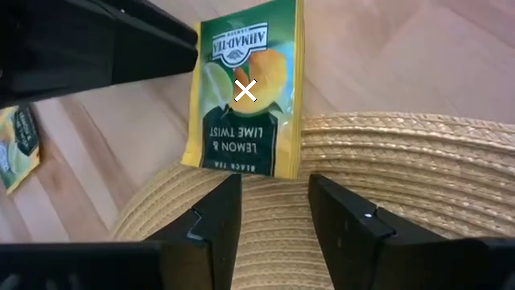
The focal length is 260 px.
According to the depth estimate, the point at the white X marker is 5 inches from the camera.
